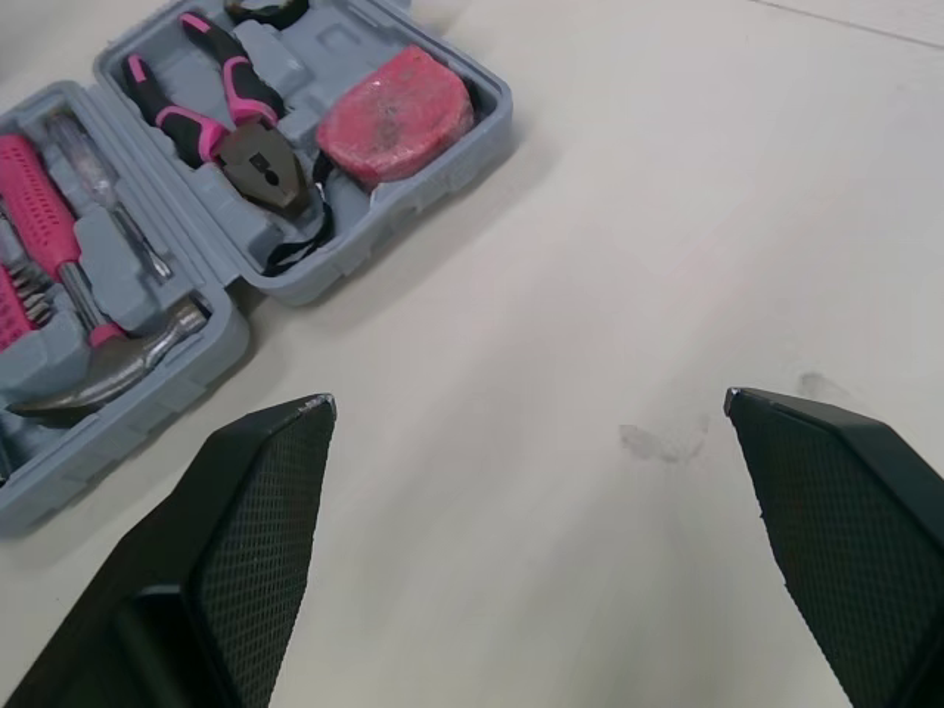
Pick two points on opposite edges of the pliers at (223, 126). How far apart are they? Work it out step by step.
Actual span ≈ 4.9 cm
Edges: (183, 158), (272, 90)
Span in pixels = √((272 − 183)² + (158 − 90)²) = 112 px
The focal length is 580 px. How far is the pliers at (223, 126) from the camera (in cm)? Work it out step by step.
Distance = focal length × actual span / span in pixels = 580 × 4.9 / 112 = 25.4 cm
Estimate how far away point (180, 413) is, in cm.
21.4
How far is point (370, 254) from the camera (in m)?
0.223
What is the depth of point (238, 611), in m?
0.062
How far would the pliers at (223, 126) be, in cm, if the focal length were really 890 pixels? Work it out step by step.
Distance = focal length × actual span / span in pixels = 890 × 4.9 / 112 = 38.9 cm
